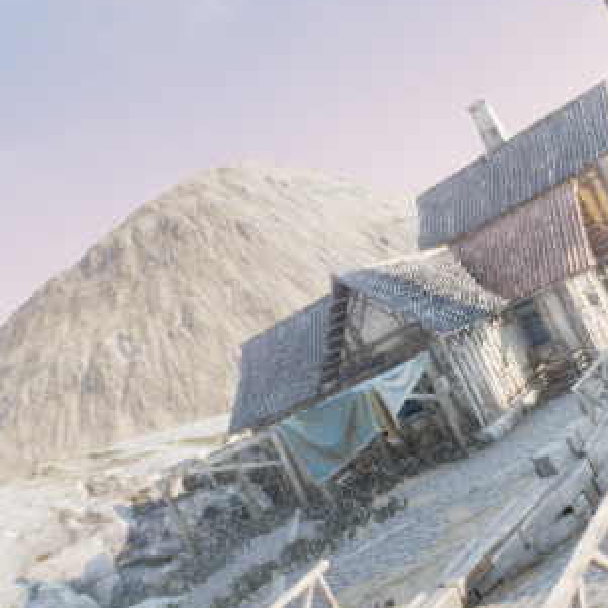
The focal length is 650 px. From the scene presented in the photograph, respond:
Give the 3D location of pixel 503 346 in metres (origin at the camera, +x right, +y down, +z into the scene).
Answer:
(6.84, 1.46, 20.95)

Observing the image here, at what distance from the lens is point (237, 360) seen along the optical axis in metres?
81.0

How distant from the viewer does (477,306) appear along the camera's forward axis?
20428mm

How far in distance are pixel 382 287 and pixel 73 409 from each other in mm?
74460

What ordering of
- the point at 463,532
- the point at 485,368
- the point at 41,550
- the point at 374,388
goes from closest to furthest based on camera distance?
the point at 463,532 < the point at 374,388 < the point at 485,368 < the point at 41,550

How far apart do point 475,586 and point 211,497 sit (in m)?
18.8

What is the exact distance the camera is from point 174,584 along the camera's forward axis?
67.1ft

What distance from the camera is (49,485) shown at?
36263mm

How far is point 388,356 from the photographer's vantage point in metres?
19.8

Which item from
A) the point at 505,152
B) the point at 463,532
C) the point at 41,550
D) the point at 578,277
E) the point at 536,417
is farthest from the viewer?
the point at 505,152

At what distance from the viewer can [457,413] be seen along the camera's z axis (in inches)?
722

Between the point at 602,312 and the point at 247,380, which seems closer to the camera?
the point at 602,312

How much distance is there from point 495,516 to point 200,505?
56.3 ft

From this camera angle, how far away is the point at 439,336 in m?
17.7

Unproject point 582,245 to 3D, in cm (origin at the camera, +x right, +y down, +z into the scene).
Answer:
(933, -195, 2028)

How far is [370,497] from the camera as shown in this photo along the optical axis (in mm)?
17865

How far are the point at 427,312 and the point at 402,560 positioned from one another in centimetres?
869

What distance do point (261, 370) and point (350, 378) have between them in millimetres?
5326

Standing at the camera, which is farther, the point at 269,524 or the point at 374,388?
the point at 269,524

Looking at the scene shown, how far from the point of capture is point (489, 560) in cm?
928

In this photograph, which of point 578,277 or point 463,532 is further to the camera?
point 578,277

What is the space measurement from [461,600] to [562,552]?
2.15 meters

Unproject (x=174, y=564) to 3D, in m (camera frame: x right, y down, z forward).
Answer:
(-4.10, 8.83, 22.53)
